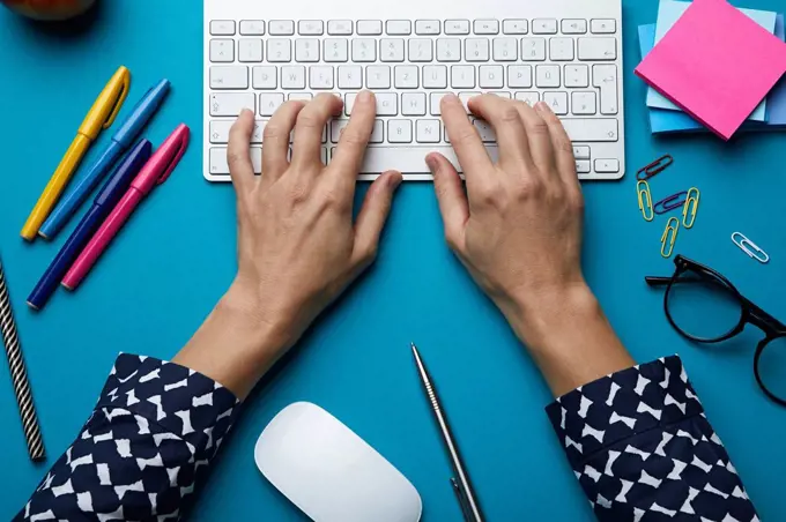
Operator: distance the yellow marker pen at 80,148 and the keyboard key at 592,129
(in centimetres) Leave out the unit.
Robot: 34.6
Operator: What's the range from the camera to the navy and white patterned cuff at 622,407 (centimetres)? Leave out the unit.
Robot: 69.2
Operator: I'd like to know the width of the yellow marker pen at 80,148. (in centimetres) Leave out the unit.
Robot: 1.2
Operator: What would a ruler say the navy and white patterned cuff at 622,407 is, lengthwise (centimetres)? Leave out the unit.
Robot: 8.8
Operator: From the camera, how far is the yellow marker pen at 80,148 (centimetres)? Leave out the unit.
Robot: 76.1
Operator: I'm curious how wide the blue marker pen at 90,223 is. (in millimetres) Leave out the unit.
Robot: 12
